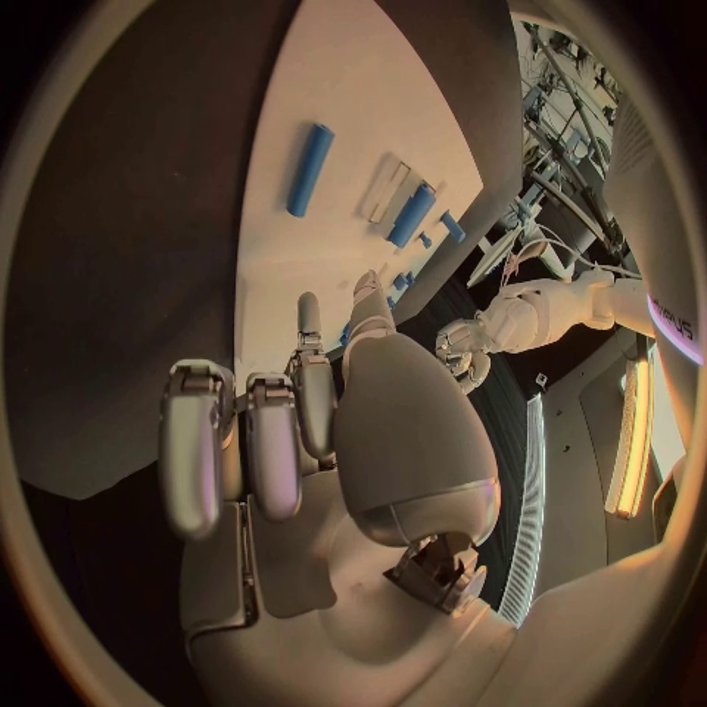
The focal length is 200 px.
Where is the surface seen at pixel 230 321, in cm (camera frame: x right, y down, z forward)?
(-11.8, -2.5, 17.8)

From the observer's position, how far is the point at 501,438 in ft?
4.751

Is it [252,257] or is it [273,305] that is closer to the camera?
[252,257]

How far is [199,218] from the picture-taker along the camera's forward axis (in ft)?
0.302

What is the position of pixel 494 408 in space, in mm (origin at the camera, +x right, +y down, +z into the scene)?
(1371, 422, 1539)

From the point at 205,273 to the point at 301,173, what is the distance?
0.297 ft

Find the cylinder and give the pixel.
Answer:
(411, 214)

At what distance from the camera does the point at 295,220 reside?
0.140m

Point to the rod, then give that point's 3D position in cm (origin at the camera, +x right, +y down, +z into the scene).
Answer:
(310, 168), at (-2.3, -8.9, 9.9)

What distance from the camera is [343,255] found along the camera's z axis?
0.212m

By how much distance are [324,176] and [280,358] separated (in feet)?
0.761

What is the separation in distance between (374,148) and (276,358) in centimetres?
25.7

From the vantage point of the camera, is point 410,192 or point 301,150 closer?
point 301,150

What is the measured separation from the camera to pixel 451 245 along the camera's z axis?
0.424 metres

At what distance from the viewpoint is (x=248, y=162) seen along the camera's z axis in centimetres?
8.8

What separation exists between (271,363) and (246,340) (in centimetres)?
8.7

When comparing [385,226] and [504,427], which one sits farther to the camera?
[504,427]

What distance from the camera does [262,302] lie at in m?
0.187

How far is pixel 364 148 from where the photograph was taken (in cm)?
12.0
